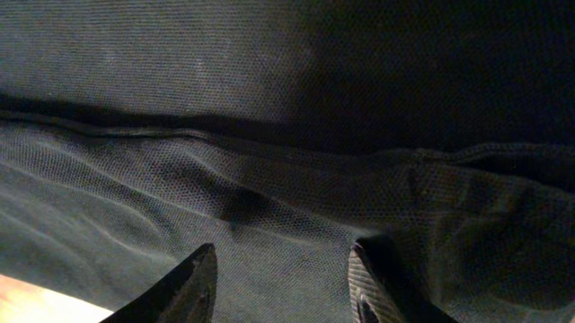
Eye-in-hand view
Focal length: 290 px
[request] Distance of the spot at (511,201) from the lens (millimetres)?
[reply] 71
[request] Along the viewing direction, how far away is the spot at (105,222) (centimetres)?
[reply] 12.9
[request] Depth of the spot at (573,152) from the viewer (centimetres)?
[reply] 6.5
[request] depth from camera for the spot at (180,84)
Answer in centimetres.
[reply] 8.9
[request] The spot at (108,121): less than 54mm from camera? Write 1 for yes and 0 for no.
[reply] 0
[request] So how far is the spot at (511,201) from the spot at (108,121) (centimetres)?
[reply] 12.7
